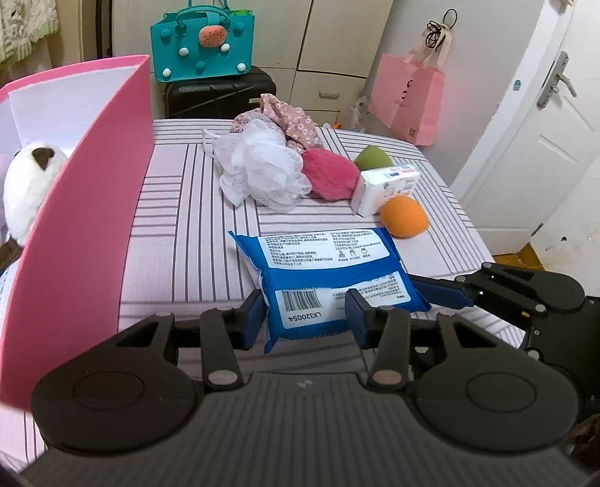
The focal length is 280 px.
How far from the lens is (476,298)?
0.507ft

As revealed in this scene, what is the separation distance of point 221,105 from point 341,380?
0.869 meters

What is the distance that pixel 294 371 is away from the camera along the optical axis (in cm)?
16.7

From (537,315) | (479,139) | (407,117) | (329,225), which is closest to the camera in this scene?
(537,315)

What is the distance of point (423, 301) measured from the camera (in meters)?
0.179

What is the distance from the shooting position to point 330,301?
16.1 centimetres

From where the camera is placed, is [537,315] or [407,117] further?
[407,117]

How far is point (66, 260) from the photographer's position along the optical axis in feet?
0.302

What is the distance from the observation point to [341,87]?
1.118m

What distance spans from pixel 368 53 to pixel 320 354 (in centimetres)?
121.6

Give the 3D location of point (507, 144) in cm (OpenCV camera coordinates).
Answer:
(63.9, -27.4, 67.7)

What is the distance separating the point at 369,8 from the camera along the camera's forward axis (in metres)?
0.828

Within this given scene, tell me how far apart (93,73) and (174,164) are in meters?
0.141

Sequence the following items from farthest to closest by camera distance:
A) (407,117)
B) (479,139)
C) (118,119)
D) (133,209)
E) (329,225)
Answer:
1. (407,117)
2. (479,139)
3. (329,225)
4. (133,209)
5. (118,119)

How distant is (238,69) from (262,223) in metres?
0.710

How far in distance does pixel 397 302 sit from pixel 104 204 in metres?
0.198

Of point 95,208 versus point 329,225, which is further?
point 329,225

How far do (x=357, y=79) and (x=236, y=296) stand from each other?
3.928 feet

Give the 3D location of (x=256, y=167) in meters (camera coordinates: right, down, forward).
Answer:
(-0.038, -0.052, 0.218)

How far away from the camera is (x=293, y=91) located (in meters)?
1.065

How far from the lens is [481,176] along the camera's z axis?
77.7 cm

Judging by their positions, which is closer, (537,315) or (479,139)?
(537,315)

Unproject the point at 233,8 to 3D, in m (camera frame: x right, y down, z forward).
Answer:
(-0.236, -0.752, 0.698)
